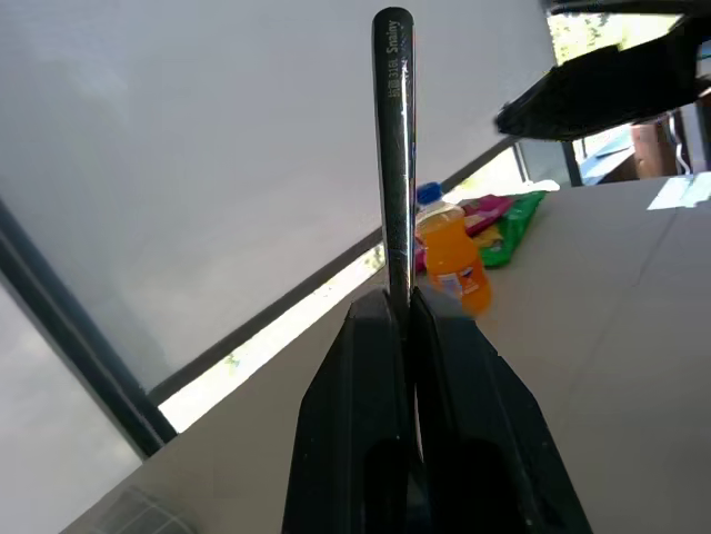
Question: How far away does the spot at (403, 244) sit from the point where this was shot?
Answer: 0.092 meters

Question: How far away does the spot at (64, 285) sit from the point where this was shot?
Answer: 0.615 meters

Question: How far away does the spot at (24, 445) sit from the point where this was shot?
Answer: 0.589 meters

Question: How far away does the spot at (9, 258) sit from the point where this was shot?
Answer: 0.577 meters

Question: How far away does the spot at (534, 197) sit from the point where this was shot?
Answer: 0.686 meters

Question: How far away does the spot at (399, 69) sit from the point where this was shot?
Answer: 0.090 meters

